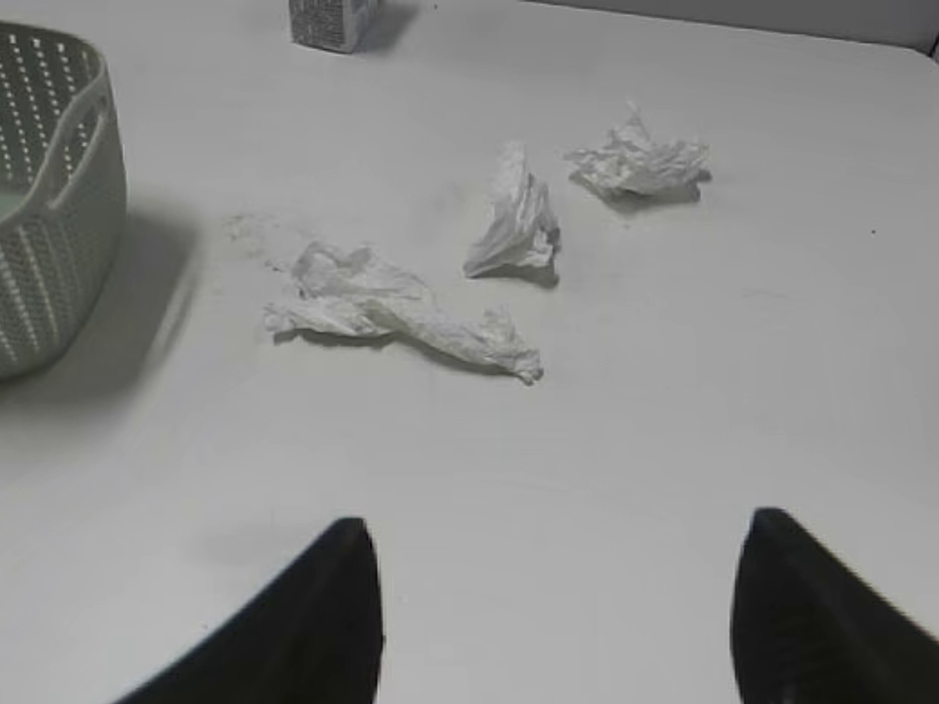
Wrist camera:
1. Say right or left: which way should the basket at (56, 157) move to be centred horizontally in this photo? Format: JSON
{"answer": "right"}
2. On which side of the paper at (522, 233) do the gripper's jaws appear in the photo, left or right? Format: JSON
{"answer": "right"}
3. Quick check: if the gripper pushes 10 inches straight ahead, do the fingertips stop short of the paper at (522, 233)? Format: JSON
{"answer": true}
